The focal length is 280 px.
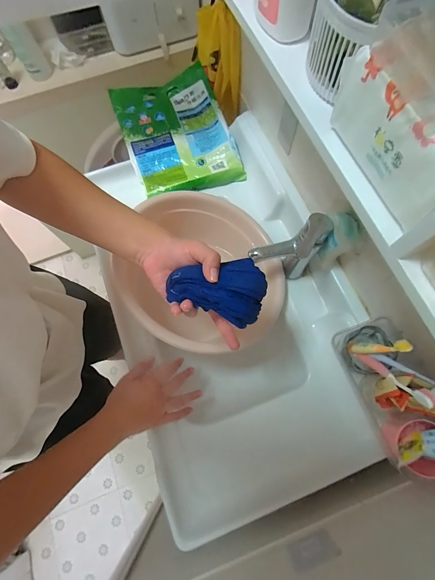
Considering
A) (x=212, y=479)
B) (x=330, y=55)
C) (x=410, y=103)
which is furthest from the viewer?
(x=212, y=479)

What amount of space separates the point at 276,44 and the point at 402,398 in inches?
19.57

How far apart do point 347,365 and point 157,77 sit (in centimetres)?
91.5

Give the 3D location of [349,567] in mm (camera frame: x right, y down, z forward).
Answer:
(165, 348, 351)

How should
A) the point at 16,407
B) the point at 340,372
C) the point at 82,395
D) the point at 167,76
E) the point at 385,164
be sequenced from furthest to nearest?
the point at 167,76
the point at 82,395
the point at 340,372
the point at 16,407
the point at 385,164

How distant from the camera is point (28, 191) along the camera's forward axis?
13.98 inches

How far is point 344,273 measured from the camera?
1.863ft

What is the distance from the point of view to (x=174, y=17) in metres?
0.732

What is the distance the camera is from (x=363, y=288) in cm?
54.0

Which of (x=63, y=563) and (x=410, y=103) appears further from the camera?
(x=63, y=563)

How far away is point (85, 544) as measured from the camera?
113.6 cm

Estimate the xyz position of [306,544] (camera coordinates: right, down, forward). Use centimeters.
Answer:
(12.9, 36.8, 40.4)

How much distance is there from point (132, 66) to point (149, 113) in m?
0.201

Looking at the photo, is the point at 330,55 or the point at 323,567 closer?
the point at 330,55

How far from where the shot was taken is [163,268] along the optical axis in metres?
0.377

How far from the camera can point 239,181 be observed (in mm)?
715

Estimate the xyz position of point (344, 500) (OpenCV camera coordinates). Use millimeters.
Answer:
(215, 357, 474)

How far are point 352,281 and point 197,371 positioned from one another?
40.4 centimetres

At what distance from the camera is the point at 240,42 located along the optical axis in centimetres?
61.8

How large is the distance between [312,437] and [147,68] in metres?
1.028

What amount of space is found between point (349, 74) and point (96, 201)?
1.021ft

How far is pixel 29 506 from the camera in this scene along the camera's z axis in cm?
36.0

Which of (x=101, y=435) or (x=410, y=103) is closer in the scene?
(x=410, y=103)
